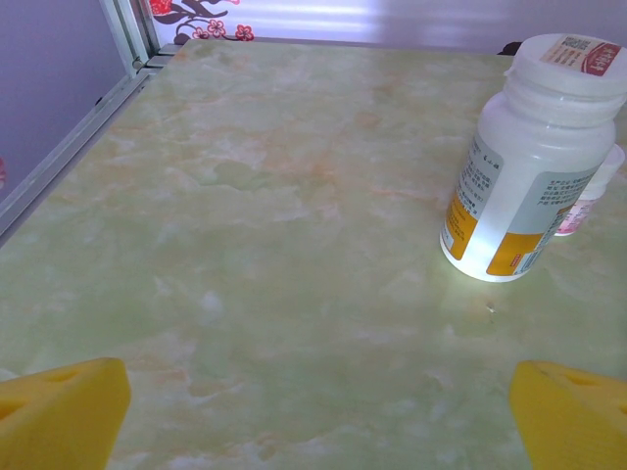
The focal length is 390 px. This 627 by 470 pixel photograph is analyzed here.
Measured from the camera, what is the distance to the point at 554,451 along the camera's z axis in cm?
8.1

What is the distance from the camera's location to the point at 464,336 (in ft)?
0.589

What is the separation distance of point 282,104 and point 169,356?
0.732 feet

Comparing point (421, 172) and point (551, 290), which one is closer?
point (551, 290)

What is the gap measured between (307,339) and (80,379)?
0.114 metres

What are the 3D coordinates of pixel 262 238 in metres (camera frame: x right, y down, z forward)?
(-0.030, 0.002, 0.222)

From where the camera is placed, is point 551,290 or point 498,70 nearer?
point 551,290

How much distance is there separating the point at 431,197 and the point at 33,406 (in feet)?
0.728

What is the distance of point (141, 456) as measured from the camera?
0.487ft

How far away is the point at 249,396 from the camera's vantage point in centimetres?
16.3

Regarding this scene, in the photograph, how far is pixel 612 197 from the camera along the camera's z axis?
0.240m

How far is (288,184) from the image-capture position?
0.830 feet

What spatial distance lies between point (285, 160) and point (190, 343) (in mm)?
142

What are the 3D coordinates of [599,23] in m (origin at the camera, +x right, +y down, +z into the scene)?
(0.274, -0.203, 0.366)

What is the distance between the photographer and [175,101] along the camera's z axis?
1.074ft

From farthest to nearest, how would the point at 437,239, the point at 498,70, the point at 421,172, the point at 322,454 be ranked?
the point at 498,70 → the point at 421,172 → the point at 437,239 → the point at 322,454

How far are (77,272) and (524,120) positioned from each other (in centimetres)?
22.6

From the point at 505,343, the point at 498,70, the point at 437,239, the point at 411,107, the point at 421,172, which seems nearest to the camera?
the point at 505,343

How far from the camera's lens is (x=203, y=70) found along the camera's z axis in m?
0.366

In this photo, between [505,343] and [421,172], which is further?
[421,172]

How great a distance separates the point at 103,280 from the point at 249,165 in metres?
0.117

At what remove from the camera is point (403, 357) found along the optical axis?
0.568ft

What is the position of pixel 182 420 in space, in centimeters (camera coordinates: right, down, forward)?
(-5.4, 7.6, 15.7)
